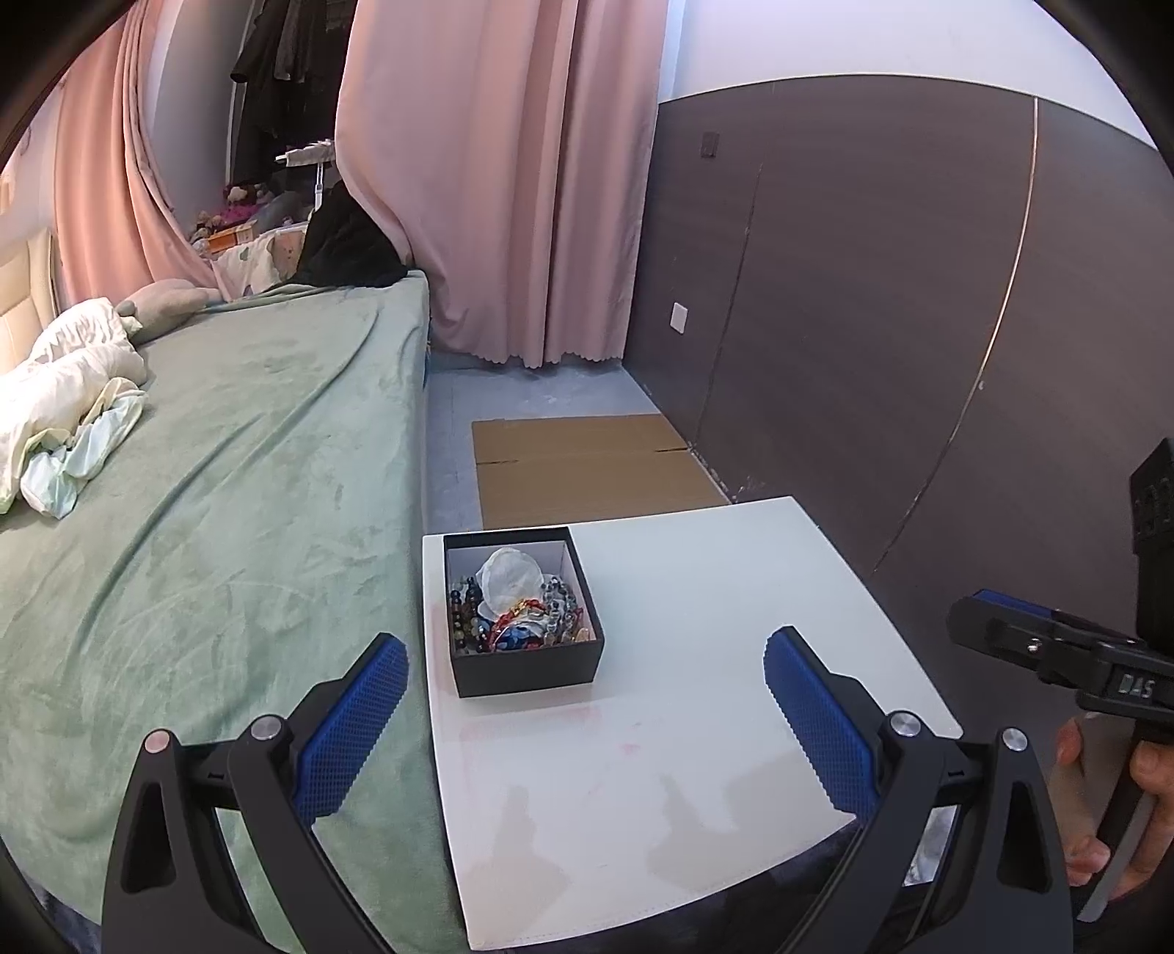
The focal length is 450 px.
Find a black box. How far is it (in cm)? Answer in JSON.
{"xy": [483, 674], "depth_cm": 28.7}
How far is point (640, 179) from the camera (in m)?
1.371
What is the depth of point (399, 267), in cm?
124.8
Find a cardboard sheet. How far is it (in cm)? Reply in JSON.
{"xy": [544, 472], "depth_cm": 128.9}
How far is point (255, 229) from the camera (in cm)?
116.6
